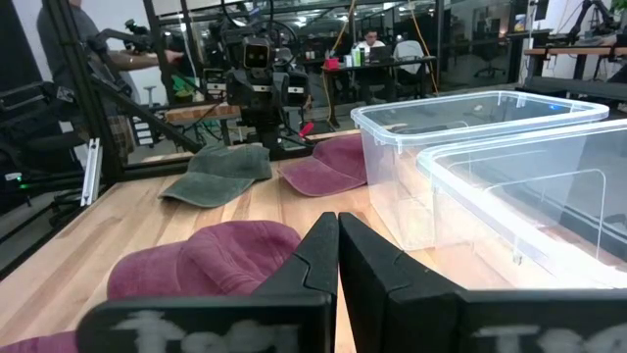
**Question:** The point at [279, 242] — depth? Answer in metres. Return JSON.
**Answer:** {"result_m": 0.38}

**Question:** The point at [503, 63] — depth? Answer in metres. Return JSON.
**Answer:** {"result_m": 4.76}

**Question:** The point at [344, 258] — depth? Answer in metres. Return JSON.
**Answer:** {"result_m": 0.09}

